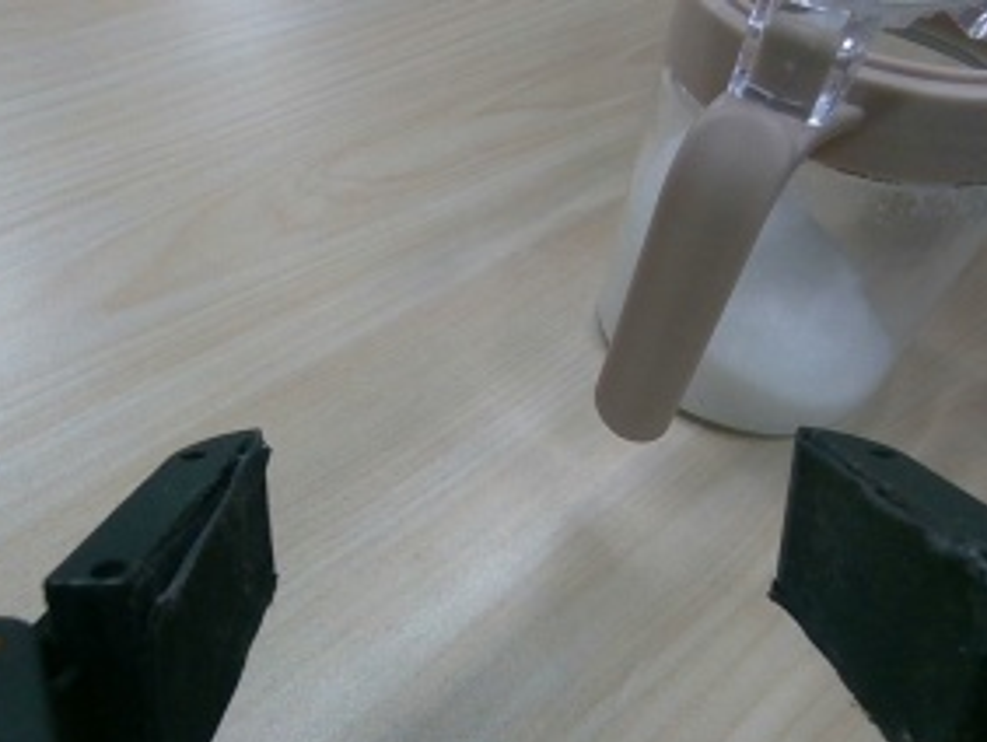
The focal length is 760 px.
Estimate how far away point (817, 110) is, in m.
0.122
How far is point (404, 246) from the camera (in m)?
0.236
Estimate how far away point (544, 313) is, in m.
0.222
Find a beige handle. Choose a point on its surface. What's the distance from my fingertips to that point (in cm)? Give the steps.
Where the fingertips would meet: pixel (533, 470), depth ≈ 11.4 cm
Beige handle: pixel (743, 148), depth ≈ 11.9 cm
Forward = object depth − fingertip depth = 11.9 − 11.4 = 0.5 cm
Right of the fingertips ≈ 3.4 cm
Down from the fingertips ≈ -5.0 cm
Distance = √(forward² + right² + down²) = √(0.5² + 3.4² + (-5.0)²) = 6.1 cm
